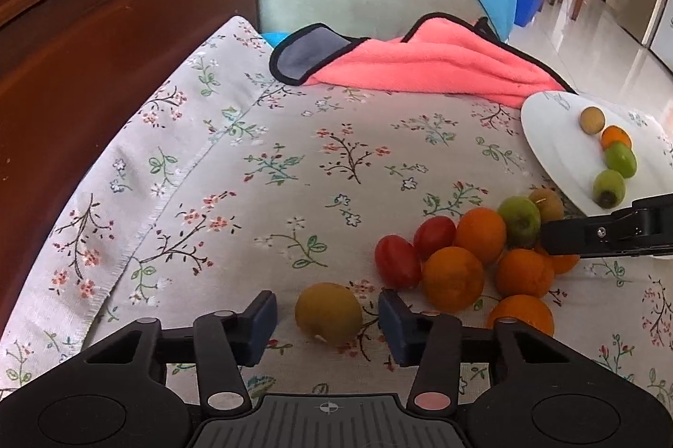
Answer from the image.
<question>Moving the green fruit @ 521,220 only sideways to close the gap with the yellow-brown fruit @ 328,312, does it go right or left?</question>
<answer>Left.</answer>
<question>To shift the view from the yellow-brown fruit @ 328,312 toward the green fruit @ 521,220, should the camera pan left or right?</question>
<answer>Right.</answer>
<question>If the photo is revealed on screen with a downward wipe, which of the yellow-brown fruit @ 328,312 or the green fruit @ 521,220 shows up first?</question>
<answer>The green fruit.</answer>
